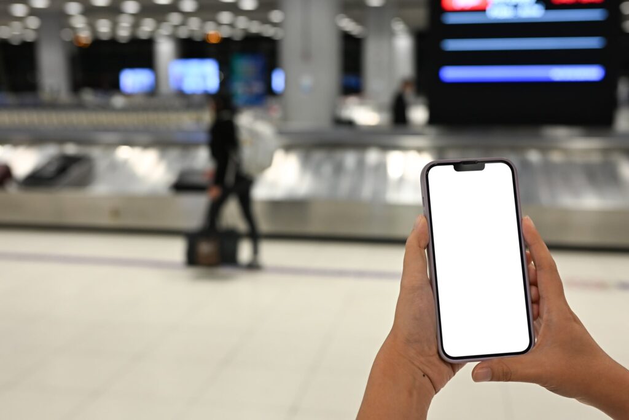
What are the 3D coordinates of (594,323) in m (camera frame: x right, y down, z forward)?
(2.15, 0.87, 4.74)

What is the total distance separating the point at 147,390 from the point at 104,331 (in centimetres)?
117

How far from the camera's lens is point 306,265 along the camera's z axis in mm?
6660

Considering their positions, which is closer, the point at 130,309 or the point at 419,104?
the point at 130,309

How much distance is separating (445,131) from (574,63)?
6.54 feet

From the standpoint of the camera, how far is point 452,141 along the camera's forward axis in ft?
27.6

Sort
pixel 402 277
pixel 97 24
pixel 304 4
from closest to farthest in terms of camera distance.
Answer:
pixel 402 277, pixel 304 4, pixel 97 24

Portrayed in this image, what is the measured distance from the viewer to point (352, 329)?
183 inches

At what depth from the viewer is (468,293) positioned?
1.33 meters

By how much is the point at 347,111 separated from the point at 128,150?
16.9 m

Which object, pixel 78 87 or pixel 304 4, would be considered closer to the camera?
pixel 304 4

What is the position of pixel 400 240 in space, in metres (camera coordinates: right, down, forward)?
(1.08, 0.38, 7.70)

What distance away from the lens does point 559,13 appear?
838cm

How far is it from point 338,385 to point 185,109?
16018 mm

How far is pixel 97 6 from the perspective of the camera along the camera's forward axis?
907 inches

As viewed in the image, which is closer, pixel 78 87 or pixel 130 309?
pixel 130 309

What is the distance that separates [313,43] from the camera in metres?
10.8

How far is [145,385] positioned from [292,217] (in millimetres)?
4357

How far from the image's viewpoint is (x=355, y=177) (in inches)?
330

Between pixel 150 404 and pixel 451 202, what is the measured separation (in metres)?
2.61

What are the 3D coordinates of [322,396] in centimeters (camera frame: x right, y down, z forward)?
(5, 106, 352)

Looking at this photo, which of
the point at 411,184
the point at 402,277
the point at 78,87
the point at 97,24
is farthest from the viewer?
the point at 78,87

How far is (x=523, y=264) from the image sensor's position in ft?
4.45
